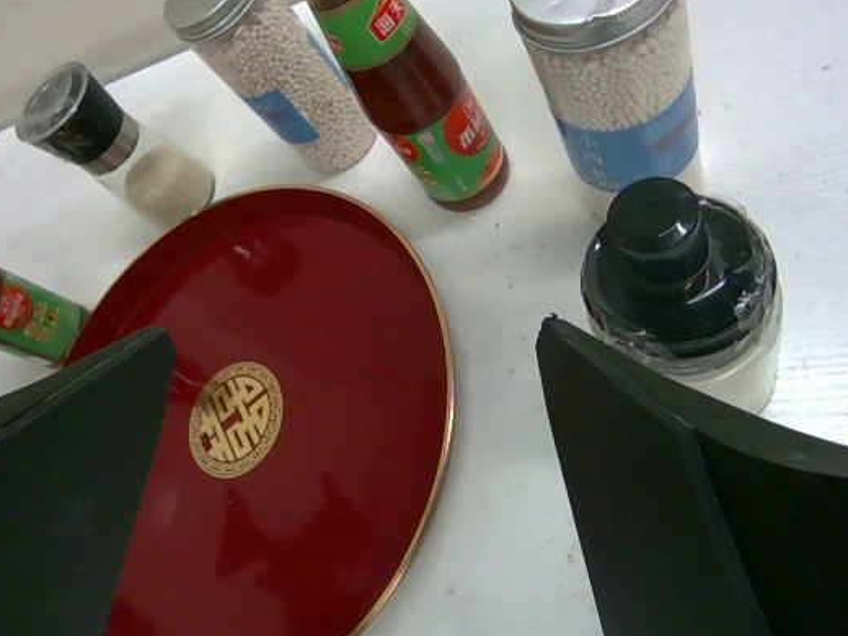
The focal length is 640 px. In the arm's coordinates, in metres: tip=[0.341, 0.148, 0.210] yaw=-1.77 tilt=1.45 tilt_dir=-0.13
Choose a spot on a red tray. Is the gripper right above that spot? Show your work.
Red tray: pixel (297, 470)
Going straight down, the gripper lands at: (561, 492)
Error right in the image ≈ -0.141 m
Error up in the image ≈ 0.026 m
Image right, in the arm's axes = (cos(yaw), sin(yaw)) = (cos(-1.77), sin(-1.77)) = (-0.198, -0.980)
Image up, in the arm's axes = (-sin(yaw), cos(yaw)) = (0.980, -0.198)
Move = error right * image right + error up * image up = -0.141 * (-0.198, -0.980) + 0.026 * (0.980, -0.198) = (0.053, 0.133) m
New position = tip + move = (0.341, 0.148) + (0.053, 0.133) = (0.394, 0.281) m
Length of the move = sqrt(0.053^2 + 0.133^2) = 0.143 m
Lined up (within 0.02 m)? 0.143 >= 0.02, so no
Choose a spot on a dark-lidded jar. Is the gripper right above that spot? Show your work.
Dark-lidded jar: pixel (682, 291)
Going straight down, the gripper lands at: (561, 492)
Error right in the image ≈ 0.072 m
Error up in the image ≈ 0.030 m
Image right, in the arm's axes = (cos(yaw), sin(yaw)) = (cos(-1.77), sin(-1.77)) = (-0.198, -0.980)
Image up, in the arm's axes = (-sin(yaw), cos(yaw)) = (0.980, -0.198)
Move = error right * image right + error up * image up = 0.072 * (-0.198, -0.980) + 0.030 * (0.980, -0.198) = (0.015, -0.076) m
New position = tip + move = (0.341, 0.148) + (0.015, -0.076) = (0.356, 0.072) m
Length of the move = sqrt(0.015^2 + (-0.076)^2) = 0.077 m
Lined up (within 0.02 m)? 0.077 >= 0.02, so no
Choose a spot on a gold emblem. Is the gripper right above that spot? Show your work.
Gold emblem: pixel (235, 416)
Going straight down, the gripper lands at: (561, 492)
Error right in the image ≈ -0.187 m
Error up in the image ≈ 0.063 m
Image right, in the arm's axes = (cos(yaw), sin(yaw)) = (cos(-1.77), sin(-1.77)) = (-0.198, -0.980)
Image up, in the arm's axes = (-sin(yaw), cos(yaw)) = (0.980, -0.198)
Move = error right * image right + error up * image up = -0.187 * (-0.198, -0.980) + 0.063 * (0.980, -0.198) = (0.099, 0.171) m
New position = tip + move = (0.341, 0.148) + (0.099, 0.171) = (0.440, 0.319) m
Length of the move = sqrt(0.099^2 + 0.171^2) = 0.198 m
Lined up (within 0.02 m)? 0.198 >= 0.02, so no
